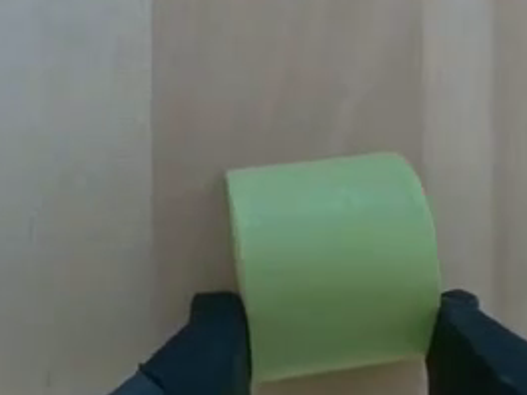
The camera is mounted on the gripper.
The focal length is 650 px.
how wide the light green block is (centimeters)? Approximately 3.0 centimetres
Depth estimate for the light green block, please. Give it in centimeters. Approximately 9.6 centimetres
